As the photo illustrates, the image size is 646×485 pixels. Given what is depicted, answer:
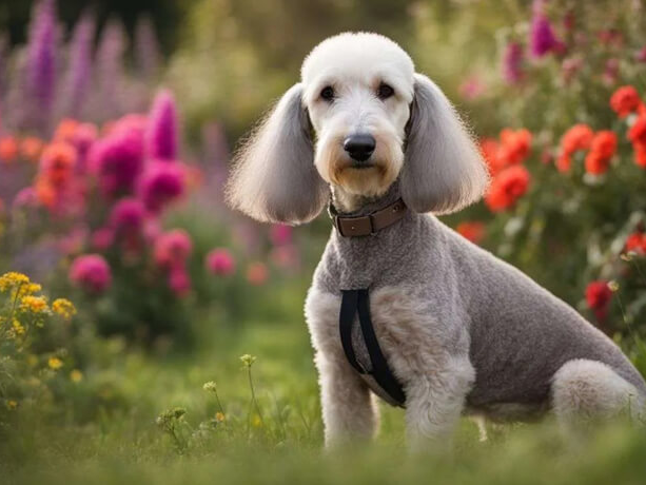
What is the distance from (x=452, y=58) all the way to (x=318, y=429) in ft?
25.9

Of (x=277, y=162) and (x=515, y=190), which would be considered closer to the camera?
(x=277, y=162)

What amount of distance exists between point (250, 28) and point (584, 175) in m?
11.2

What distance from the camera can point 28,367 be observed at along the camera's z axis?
4.12 m

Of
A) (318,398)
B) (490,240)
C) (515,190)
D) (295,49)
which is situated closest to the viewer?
(318,398)

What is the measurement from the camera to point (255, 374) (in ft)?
20.2

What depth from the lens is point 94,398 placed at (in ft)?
16.0

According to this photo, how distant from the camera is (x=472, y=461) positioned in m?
2.74

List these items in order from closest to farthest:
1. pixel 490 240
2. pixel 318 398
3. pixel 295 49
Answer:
pixel 318 398, pixel 490 240, pixel 295 49

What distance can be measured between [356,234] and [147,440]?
4.59 ft

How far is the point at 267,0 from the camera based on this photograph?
15802 millimetres

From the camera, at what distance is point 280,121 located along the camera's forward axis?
11.5 feet

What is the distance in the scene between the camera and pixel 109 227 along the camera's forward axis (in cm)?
659

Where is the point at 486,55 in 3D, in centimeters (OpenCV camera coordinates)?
(184, -211, 1052)

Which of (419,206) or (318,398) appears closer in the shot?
(419,206)

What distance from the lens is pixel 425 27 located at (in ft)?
38.5

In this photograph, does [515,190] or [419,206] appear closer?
[419,206]

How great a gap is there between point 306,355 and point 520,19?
2827 mm

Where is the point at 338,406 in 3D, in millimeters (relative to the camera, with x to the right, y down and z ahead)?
(58, 608, 3446)

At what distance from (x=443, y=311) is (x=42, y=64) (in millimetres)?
4296

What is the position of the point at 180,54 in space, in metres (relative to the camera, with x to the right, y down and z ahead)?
(-2.56, -3.38, 16.63)

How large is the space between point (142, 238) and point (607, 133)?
329 cm

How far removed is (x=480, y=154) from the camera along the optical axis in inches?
140
